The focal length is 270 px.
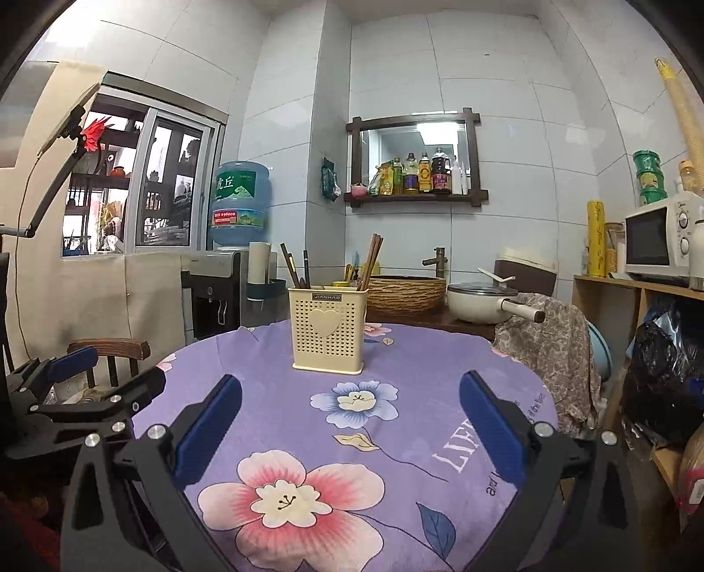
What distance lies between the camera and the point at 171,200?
41.04 inches

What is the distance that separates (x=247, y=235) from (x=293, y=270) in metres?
0.738

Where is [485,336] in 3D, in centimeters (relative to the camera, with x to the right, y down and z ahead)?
(45.4, 12.9, 83.2)

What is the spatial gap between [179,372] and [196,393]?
0.099 metres

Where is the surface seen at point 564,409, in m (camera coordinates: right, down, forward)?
(0.773, 0.404, 0.691)

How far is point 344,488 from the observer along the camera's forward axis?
0.660 ft

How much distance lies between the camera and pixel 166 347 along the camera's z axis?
100.6cm

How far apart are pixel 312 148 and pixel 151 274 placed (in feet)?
3.027

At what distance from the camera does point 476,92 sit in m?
1.080

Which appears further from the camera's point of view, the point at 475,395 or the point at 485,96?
the point at 485,96

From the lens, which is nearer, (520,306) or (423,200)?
(520,306)

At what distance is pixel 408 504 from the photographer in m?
0.176

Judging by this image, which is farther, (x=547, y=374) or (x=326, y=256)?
(x=326, y=256)

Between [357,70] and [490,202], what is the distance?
4.094 feet

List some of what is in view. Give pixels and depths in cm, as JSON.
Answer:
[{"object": "woven basin", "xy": [407, 293], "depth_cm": 98.0}]

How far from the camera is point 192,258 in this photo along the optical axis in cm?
106.3

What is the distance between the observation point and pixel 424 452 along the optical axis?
0.247 metres

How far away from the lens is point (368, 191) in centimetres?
133.9
